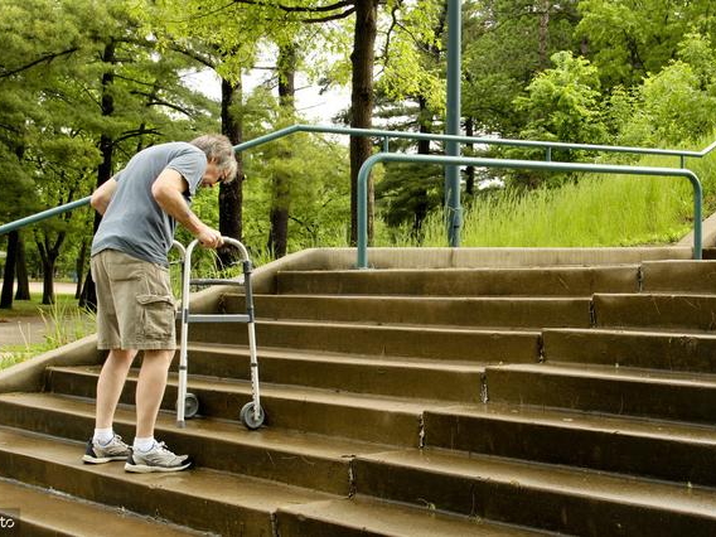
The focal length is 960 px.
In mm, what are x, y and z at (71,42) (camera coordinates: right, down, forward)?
(-6828, -5387, 22757)

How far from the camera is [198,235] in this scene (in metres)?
5.19

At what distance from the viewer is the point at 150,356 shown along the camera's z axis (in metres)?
5.20

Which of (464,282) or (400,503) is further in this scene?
(464,282)

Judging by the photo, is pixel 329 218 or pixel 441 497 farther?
pixel 329 218

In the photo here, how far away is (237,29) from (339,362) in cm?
921

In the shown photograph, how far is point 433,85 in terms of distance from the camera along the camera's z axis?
648 inches

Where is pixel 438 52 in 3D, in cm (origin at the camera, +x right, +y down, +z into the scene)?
(332, -898, 3985)

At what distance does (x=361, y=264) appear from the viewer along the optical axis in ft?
26.0

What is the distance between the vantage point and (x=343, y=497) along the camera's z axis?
4789 millimetres

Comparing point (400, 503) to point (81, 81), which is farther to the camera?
point (81, 81)

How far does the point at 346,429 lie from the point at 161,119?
2324 centimetres

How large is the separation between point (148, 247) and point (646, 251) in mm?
4581

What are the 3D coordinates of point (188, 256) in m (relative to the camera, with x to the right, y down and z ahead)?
(-1.00, -0.07, 5.62)

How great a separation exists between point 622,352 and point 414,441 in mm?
1253

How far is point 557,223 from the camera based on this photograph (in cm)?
1035

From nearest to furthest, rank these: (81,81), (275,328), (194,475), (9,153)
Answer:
1. (194,475)
2. (275,328)
3. (81,81)
4. (9,153)

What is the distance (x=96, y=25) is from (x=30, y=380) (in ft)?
57.4

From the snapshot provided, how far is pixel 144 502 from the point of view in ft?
16.7

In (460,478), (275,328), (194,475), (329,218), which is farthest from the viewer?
(329,218)

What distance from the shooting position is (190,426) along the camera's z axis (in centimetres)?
576

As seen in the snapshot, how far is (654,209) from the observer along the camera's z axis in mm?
10284

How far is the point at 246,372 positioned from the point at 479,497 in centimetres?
263
